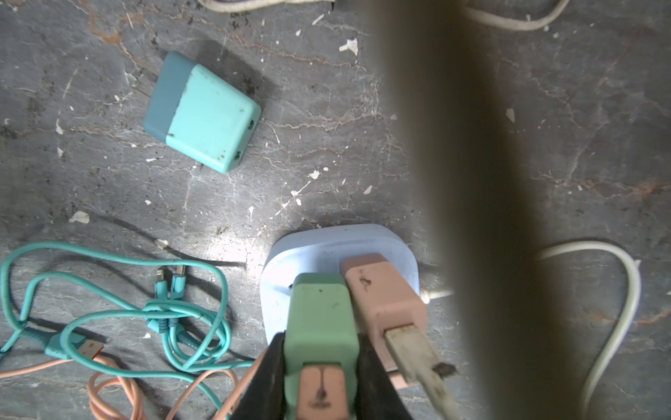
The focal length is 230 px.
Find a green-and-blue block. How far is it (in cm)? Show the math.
Location: (201, 116)
Edge pixels: (180, 151), (219, 78)
Size in pixels = √((219 − 180)² + (151 − 78)²) = 83 px
Physical size ≈ 4.0 cm
Depth = focal length × physical size / size in pixels = 230 × 4.0 / 83 = 11.1 cm
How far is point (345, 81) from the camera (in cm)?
14.1
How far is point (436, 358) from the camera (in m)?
0.084
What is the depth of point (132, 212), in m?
0.153
